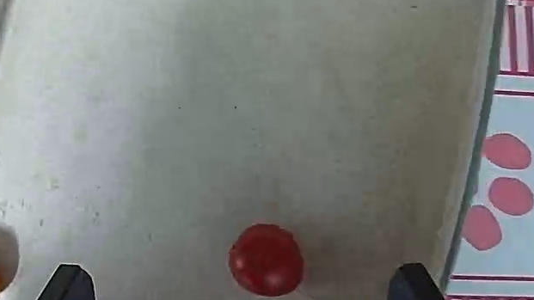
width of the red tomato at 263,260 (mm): 22
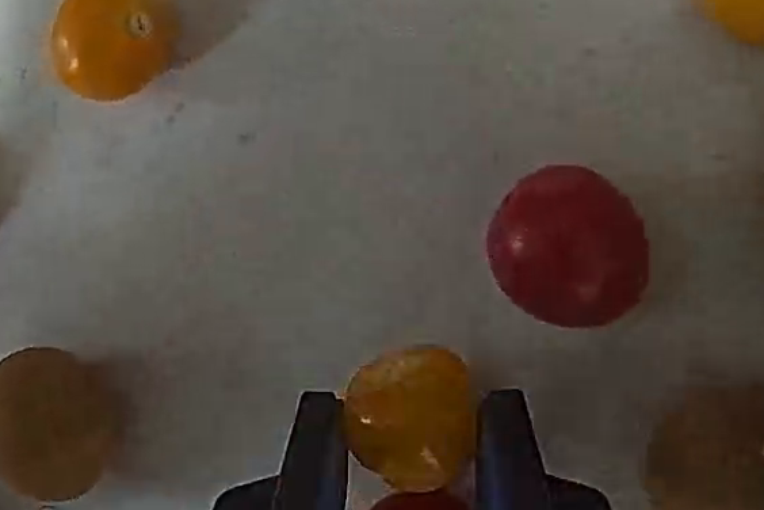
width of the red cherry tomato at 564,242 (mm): 24
